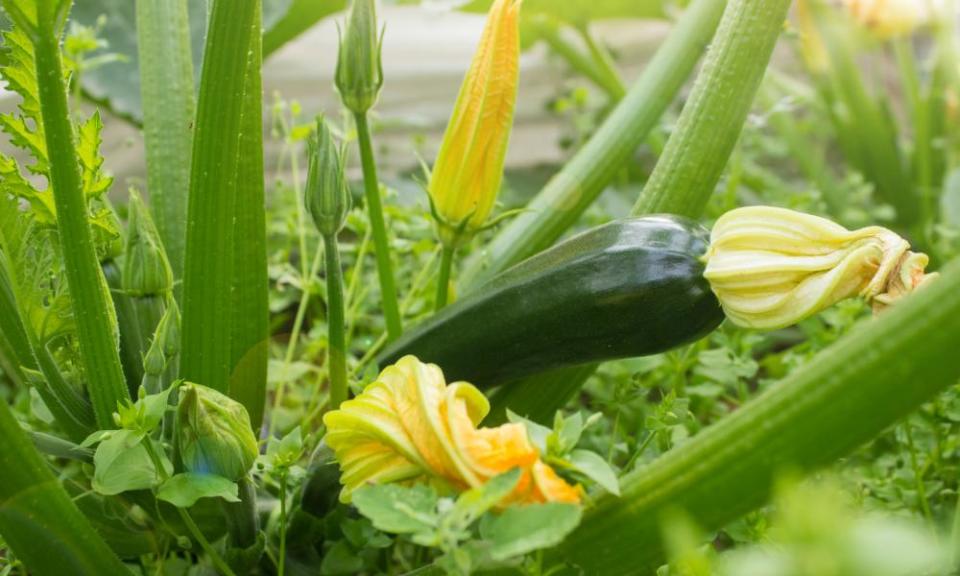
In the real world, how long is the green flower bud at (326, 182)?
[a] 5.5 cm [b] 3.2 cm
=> a
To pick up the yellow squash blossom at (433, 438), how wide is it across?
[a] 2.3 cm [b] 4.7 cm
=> b
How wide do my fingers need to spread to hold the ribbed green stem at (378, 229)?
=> 0.7 cm
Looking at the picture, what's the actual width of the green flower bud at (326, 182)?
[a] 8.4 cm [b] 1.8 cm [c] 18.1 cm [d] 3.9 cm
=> b
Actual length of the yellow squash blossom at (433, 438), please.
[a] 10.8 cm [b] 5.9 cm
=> a
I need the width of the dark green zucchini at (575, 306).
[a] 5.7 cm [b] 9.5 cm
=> a
